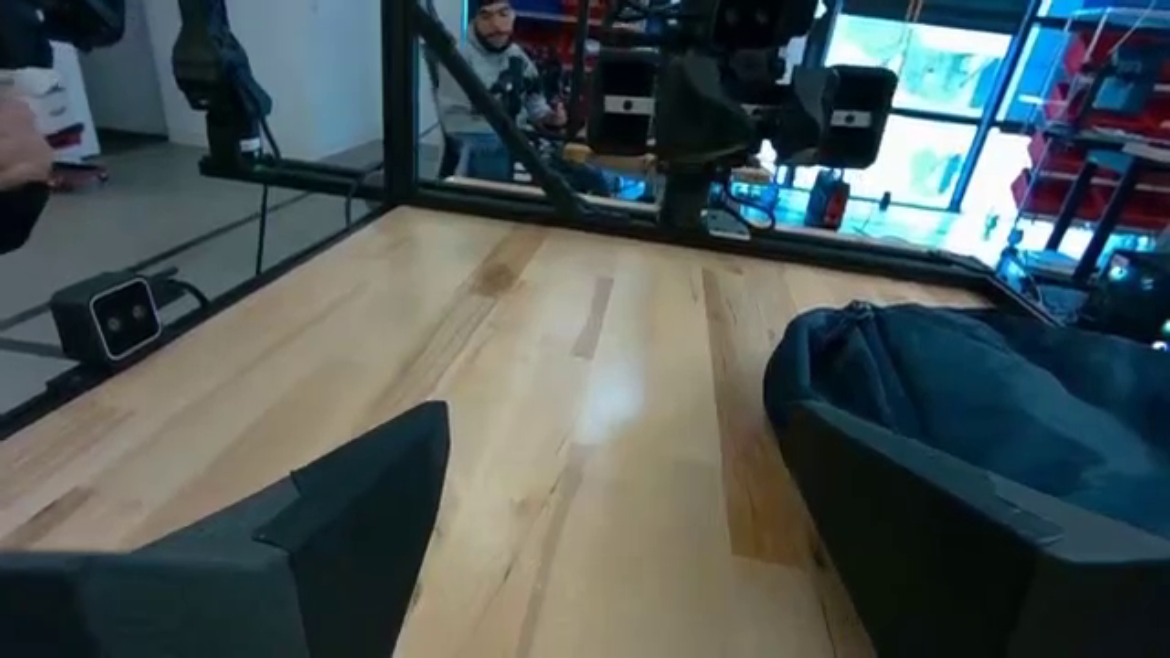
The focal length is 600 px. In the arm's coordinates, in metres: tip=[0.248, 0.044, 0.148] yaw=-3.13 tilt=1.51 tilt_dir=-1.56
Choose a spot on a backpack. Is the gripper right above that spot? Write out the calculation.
Backpack: at (989, 395)
Where the gripper would land: below the image
Gap right in the image ~ 0.203 m
Gap up in the image ~ 0.167 m
Image right, in the arm's axes = (cos(yaw), sin(yaw)) = (cos(-3.13), sin(-3.13)) = (-1.000, -0.012)
Image up, in the arm's axes = (-sin(yaw), cos(yaw)) = (0.012, -1.000)
Move = gap right * image right + gap up * image up = 0.203 * (-1.000, -0.012) + 0.167 * (0.012, -1.000) = (-0.201, -0.169) m
New position = tip + move = (0.248, 0.044) + (-0.201, -0.169) = (0.047, -0.125) m
Distance to move = sqrt((-0.201)**2 + (-0.169)**2) = 0.263 m
Lined up (within 0.02 m)? 0.263 >= 0.02, so no
